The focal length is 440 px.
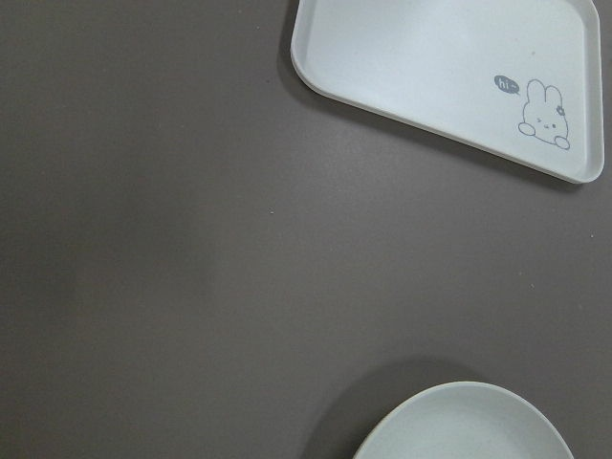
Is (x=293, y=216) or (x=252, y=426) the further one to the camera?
(x=293, y=216)

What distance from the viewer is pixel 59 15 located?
0.286 m

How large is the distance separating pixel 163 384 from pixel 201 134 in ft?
0.528

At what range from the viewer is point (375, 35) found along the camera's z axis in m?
0.367

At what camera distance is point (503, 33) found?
1.366ft

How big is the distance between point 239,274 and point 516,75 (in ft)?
1.044

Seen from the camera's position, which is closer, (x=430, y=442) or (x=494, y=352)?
(x=430, y=442)

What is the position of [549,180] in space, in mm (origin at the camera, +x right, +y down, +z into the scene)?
(216, -46, 395)

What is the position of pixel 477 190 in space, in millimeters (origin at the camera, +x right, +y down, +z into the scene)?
(141, -34, 366)

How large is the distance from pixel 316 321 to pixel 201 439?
3.89 inches

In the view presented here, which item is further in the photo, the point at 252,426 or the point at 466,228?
the point at 466,228

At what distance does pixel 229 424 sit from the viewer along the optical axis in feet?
0.874

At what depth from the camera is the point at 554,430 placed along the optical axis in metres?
0.308

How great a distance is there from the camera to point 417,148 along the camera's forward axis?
35.6 centimetres

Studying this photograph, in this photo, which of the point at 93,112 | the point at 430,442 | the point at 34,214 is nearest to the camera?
the point at 34,214

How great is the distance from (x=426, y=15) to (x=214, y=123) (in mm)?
222

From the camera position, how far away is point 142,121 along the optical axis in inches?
11.39

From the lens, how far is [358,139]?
1.114ft

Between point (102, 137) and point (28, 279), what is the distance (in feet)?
0.314

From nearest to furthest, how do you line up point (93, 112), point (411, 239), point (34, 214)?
point (34, 214), point (93, 112), point (411, 239)

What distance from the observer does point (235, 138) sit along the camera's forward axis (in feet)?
1.009

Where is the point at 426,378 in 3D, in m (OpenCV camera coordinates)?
(0.085, 0.103, 0.315)

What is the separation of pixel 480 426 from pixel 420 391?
0.050 meters
